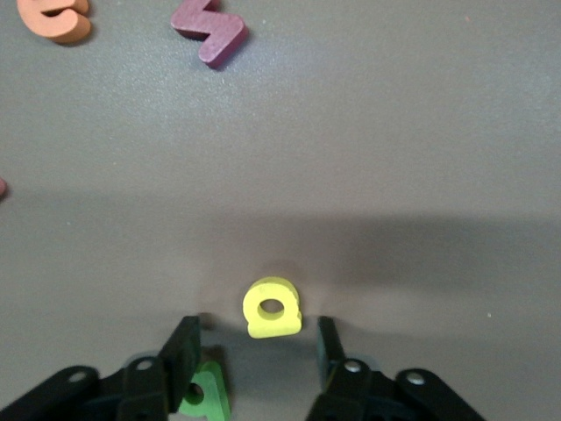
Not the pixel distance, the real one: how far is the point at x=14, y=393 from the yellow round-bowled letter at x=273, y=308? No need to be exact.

The Euclidean distance from the point at x=14, y=393 to the yellow round-bowled letter at x=273, y=308 measures 146 millimetres.

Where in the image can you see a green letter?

x=205, y=396

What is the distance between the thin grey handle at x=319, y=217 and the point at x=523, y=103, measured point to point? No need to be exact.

No thin grey handle in view, so I can't say.

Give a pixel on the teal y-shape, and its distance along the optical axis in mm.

I can't tell, because I don't see any teal y-shape.

